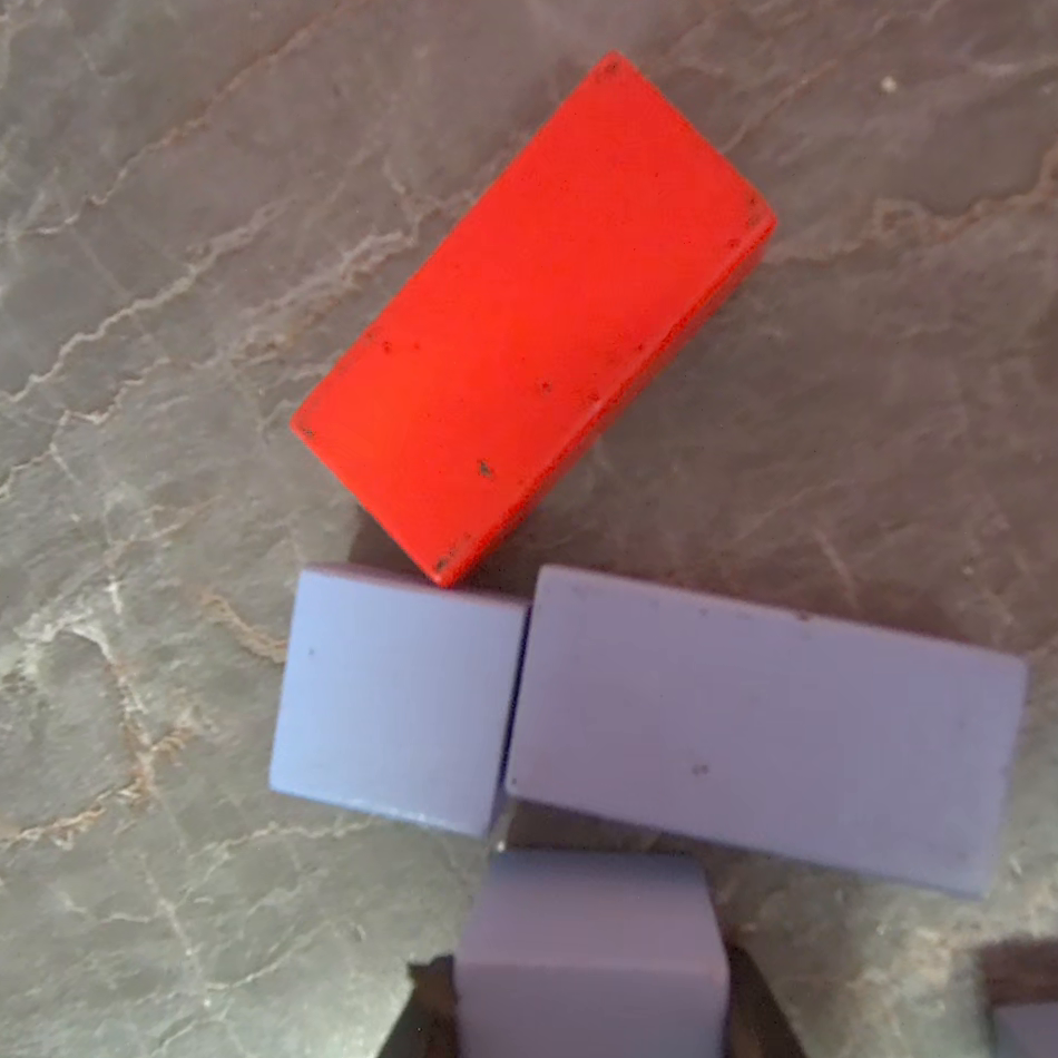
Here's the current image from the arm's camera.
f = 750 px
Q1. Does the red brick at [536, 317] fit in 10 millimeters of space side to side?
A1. No.

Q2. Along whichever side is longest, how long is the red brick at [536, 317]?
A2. 60 millimeters.

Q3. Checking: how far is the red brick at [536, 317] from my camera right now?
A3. 95 millimeters.

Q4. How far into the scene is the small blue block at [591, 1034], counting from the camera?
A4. 80 millimeters.

